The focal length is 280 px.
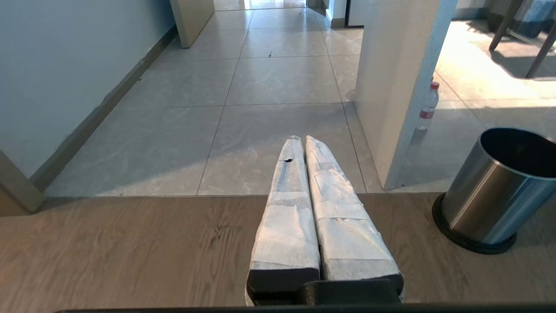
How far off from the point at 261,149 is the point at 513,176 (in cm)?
83.5

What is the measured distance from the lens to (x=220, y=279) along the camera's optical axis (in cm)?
79.2

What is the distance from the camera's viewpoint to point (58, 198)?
1.034 meters

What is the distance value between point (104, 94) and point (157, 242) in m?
0.957

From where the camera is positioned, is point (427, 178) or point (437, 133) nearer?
point (427, 178)

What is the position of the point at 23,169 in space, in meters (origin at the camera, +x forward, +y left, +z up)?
(0.999, 0.901, -0.033)

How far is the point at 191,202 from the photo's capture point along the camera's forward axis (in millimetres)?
1002

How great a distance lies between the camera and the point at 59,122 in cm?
115.5

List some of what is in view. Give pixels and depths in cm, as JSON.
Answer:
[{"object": "steel bin", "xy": [495, 191], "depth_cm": 70.0}, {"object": "wood floor", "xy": [130, 248], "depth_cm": 87.4}]

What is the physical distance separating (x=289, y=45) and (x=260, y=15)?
840mm

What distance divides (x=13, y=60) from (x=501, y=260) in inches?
66.02

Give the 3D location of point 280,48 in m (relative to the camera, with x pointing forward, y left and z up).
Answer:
(2.040, -0.018, 0.805)

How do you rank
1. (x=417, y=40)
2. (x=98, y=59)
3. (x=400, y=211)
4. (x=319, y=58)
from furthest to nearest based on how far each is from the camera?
(x=319, y=58) > (x=98, y=59) > (x=400, y=211) > (x=417, y=40)

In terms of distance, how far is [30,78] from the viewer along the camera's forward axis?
1.031 meters

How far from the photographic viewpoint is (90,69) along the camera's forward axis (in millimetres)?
1341

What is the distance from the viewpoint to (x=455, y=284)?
0.758 meters

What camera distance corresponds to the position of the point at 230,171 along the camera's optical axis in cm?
111.3

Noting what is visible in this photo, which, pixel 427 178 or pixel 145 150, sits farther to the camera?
pixel 145 150
